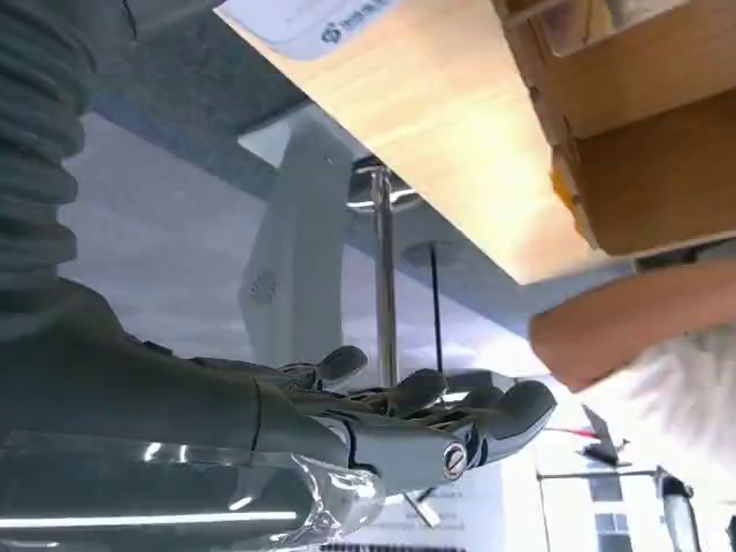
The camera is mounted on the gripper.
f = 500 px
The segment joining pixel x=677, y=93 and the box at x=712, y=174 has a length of 1.5 inches.
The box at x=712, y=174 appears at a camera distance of 7.6 inches.
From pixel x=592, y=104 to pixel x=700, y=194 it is 2.4 inches.
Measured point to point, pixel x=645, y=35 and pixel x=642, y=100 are 1.1 inches apart.
